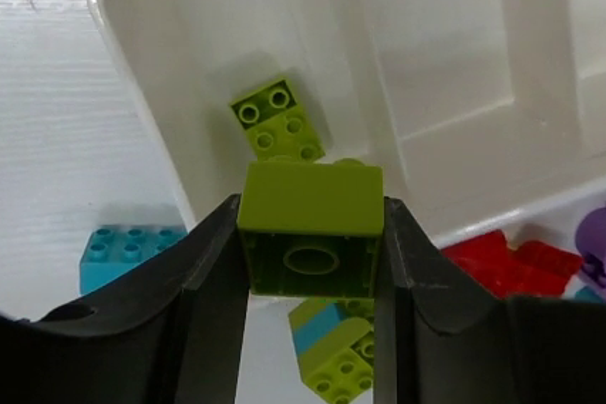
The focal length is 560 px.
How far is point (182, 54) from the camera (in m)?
0.265
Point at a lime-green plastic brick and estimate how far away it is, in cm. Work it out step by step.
Pixel: (307, 218)
Edge pixels: (237, 226), (381, 233)
Size in pixels = √((381 − 237)² + (233 − 226)²) = 144 px
Physical size ≈ 3.1 cm
Depth = focal length × physical size / size in pixels = 560 × 3.1 / 144 = 12.1 cm
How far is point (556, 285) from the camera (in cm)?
33.4
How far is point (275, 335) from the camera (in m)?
0.345
